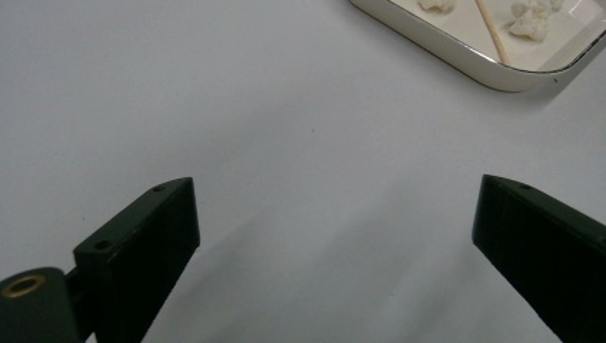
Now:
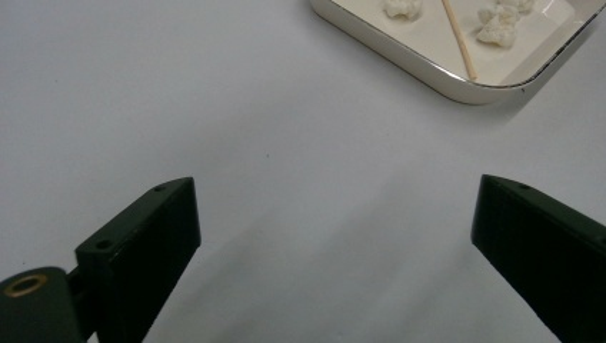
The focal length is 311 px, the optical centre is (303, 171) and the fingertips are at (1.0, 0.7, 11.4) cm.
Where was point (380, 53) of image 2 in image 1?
[417, 41]
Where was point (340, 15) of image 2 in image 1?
[377, 2]
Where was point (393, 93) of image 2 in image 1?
[429, 78]
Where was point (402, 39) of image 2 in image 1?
[436, 29]
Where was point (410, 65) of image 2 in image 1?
[447, 51]
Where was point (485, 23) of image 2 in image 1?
[518, 17]
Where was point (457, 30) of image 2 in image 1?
[490, 23]
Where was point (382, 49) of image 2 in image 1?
[419, 36]
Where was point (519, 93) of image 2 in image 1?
[552, 83]
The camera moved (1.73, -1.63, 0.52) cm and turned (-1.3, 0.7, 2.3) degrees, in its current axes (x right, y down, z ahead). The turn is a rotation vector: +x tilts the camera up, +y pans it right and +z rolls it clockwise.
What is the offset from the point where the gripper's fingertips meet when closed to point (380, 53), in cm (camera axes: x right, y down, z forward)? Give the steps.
In image 1: (417, 41)
Lens distortion: small
With the camera's turn undone = (417, 41) rotated by (1.3, -0.7, -2.3) degrees = (408, 29)
Parallax in x = 408 - 380 = 28 px
Pixels from centre = 408 - 303 = 105 px
Depth = (focal length × move right - pixels from centre × move ahead) / parallax = (311 × 1.73 - 105 × 0.52) / 28 = (538.03 - 54.6) / 28 = 483.43 / 28 = 17.3 cm
Right of the camera = (x - centre x) × depth / focal length = (380 - 303) × 17.3 / 311 = 4.3 cm
Down from the camera = (y - centre y) × depth / focal length = (53 - 171) × 17.3 / 311 = -6.6 cm
Offset = (right, down, depth) - fingertips = (4.3, -6.6, 17.3) - (1.0, 0.7, 11.4) = (3.3, -7.3, 5.9) cm
Between the fingers? no
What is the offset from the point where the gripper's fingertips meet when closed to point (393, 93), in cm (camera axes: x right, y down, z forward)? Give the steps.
In image 1: (429, 78)
Lens distortion: small
With the camera's turn undone = (429, 78) rotated by (1.3, -0.7, -2.3) degrees = (422, 66)
Parallax in x = 422 - 393 = 29 px
Pixels from centre = 422 - 303 = 119 px
Depth = (focal length × move right - pixels from centre × move ahead) / parallax = (311 × 1.73 - 119 × 0.52) / 29 = (538.03 - 61.88) / 29 = 476.15 / 29 = 16.4 cm
Right of the camera = (x - centre x) × depth / focal length = (393 - 303) × 16.4 / 311 = 4.7 cm
Down from the camera = (y - centre y) × depth / focal length = (93 - 171) × 16.4 / 311 = -4.1 cm
Offset = (right, down, depth) - fingertips = (4.7, -4.1, 16.4) - (1.0, 0.7, 11.4) = (3.7, -4.8, 5.0) cm
Between the fingers? no
